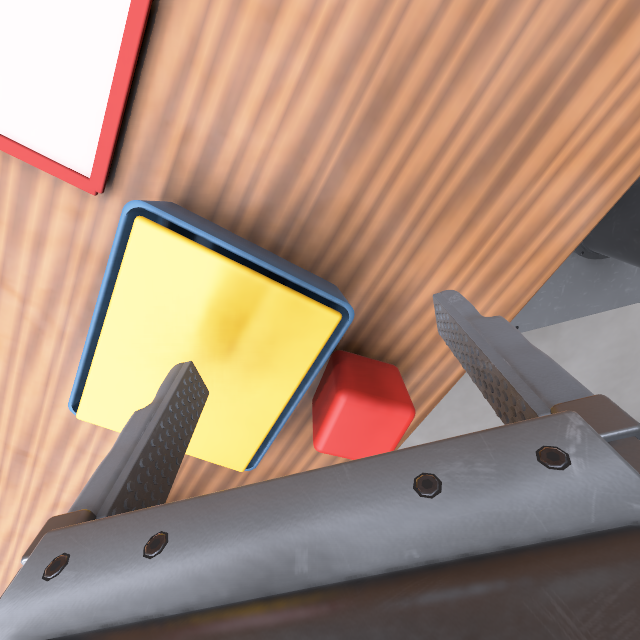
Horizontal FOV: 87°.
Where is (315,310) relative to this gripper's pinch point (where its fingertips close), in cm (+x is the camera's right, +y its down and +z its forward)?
(0.0, -1.7, 1.4)

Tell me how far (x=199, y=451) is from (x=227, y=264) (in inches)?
4.88

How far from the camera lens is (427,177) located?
0.181 meters

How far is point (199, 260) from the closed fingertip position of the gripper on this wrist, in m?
0.066

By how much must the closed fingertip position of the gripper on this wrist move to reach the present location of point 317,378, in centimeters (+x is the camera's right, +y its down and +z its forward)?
(0.1, 2.9, 8.5)

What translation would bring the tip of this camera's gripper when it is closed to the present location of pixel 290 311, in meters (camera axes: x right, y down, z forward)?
(-0.012, -0.016, 0.014)

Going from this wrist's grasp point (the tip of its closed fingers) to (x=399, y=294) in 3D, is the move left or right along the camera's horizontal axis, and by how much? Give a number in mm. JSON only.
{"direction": "right", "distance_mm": 53}

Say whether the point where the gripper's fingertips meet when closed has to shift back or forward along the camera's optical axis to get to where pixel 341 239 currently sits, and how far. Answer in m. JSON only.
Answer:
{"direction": "forward", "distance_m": 0.040}

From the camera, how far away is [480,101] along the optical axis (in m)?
0.166

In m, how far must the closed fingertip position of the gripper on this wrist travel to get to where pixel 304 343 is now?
0.023

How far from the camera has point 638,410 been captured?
1.419 m

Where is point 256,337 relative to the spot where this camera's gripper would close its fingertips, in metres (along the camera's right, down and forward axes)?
(-0.030, -0.003, 0.020)

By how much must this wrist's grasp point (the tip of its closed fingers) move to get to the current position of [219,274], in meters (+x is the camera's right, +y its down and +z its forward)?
(-0.044, -0.033, 0.004)

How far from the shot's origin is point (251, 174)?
0.581 feet

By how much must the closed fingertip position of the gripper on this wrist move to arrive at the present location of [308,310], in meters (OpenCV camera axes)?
(-0.003, -0.017, 0.014)

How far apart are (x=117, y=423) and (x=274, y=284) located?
0.128m

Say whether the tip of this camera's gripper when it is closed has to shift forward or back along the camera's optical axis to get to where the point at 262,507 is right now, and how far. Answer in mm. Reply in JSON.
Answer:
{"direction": "back", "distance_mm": 92}

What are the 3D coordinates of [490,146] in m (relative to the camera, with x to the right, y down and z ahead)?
(0.089, -0.090, 0.175)

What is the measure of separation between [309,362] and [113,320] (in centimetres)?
10.0

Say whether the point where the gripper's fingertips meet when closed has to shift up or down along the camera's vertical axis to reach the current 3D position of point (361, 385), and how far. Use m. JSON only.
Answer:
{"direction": "down", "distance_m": 0.026}
